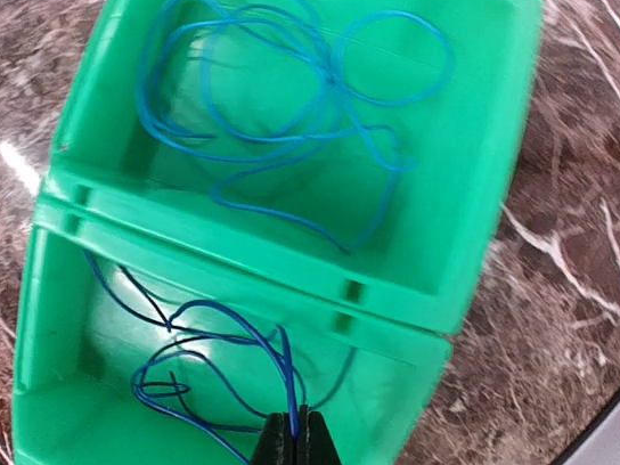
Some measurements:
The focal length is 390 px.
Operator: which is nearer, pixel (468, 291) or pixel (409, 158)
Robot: pixel (468, 291)
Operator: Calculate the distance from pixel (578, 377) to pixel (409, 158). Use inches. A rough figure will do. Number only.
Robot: 7
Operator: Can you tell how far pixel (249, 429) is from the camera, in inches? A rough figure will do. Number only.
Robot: 8
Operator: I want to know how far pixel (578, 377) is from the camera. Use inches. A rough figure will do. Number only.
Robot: 8
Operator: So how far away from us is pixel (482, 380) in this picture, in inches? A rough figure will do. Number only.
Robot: 8
